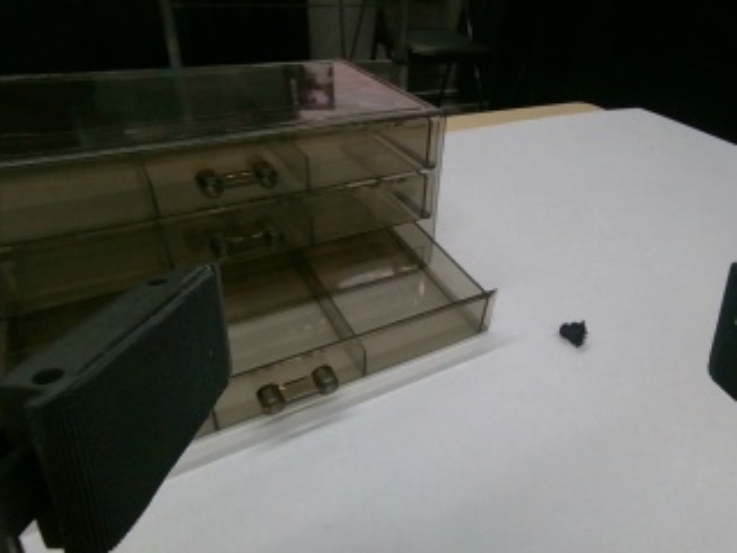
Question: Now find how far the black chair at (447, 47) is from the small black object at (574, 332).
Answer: 1918 millimetres

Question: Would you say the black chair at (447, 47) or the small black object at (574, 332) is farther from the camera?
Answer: The black chair

